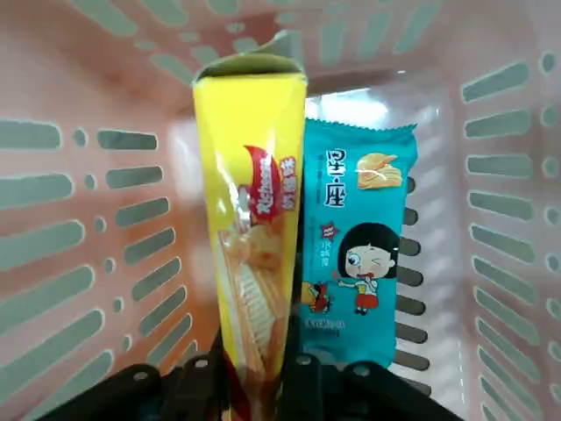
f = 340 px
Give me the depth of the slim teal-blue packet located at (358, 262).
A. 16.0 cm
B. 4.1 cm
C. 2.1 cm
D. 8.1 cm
A. 16.0 cm
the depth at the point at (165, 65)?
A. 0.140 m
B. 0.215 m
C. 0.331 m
A. 0.140 m
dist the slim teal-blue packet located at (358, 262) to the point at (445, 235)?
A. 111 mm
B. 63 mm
B. 63 mm
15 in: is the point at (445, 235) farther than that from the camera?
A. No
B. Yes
A. No
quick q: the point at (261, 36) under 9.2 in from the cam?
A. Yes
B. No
A. Yes
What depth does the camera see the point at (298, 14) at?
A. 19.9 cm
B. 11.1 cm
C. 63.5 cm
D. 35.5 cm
B. 11.1 cm
